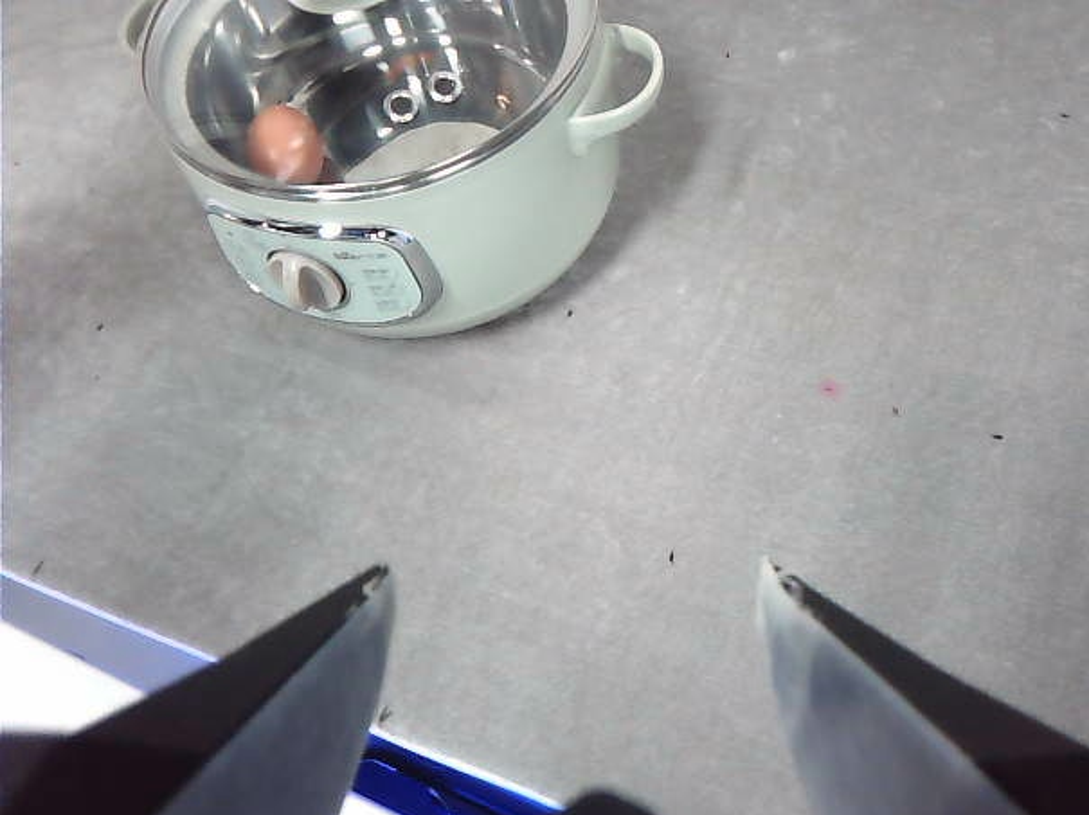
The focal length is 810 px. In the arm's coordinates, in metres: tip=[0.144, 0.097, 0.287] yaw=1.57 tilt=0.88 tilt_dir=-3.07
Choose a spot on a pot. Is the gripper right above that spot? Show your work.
Pot: pixel (449, 232)
Where the gripper would land: (629, 775)
Offset right in the image ≈ -0.082 m
Offset up in the image ≈ 0.233 m
Image right, in the arm's axes = (cos(yaw), sin(yaw)) = (cos(1.57), sin(1.57)) = (0.001, 1.000)
Image up, in the arm's axes = (-sin(yaw), cos(yaw)) = (-1.000, 0.001)
Move = offset right × image right + offset up × image up = -0.082 × (0.001, 1.000) + 0.233 × (-1.000, 0.001) = (-0.233, -0.082) m
New position = tip + move = (0.144, 0.097) + (-0.233, -0.082) = (-0.089, 0.015) m
Length of the move = √((-0.233)² + (-0.082)²) = 0.247 m
Lined up (within 0.02 m)? 0.247 ≥ 0.02, so no
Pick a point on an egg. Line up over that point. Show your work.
Egg: pixel (287, 143)
Where the gripper would land: (629, 775)
Offset right in the image ≈ -0.183 m
Offset up in the image ≈ 0.315 m
Image right, in the arm's axes = (cos(yaw), sin(yaw)) = (cos(1.57), sin(1.57)) = (0.001, 1.000)
Image up, in the arm's axes = (-sin(yaw), cos(yaw)) = (-1.000, 0.001)
Move = offset right × image right + offset up × image up = -0.183 × (0.001, 1.000) + 0.315 × (-1.000, 0.001) = (-0.315, -0.183) m
New position = tip + move = (0.144, 0.097) + (-0.315, -0.183) = (-0.171, -0.086) m
Length of the move = √((-0.315)² + (-0.183)²) = 0.364 m
Lined up to begin with (within 0.02 m)? 0.364 ≥ 0.02, so no
